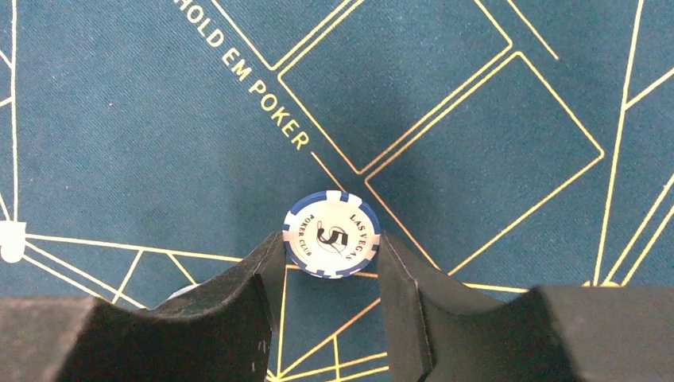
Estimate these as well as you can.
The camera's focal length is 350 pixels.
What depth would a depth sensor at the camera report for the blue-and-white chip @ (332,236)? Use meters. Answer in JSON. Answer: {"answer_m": 0.14}
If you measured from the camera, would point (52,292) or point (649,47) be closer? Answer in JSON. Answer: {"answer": "point (649,47)"}
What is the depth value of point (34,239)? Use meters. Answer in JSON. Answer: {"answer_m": 0.18}
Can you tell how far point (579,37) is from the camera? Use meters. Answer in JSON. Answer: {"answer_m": 0.15}
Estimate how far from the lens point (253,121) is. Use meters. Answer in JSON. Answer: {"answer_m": 0.16}
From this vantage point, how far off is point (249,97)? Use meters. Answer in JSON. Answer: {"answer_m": 0.16}
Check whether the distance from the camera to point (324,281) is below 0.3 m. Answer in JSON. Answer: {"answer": true}
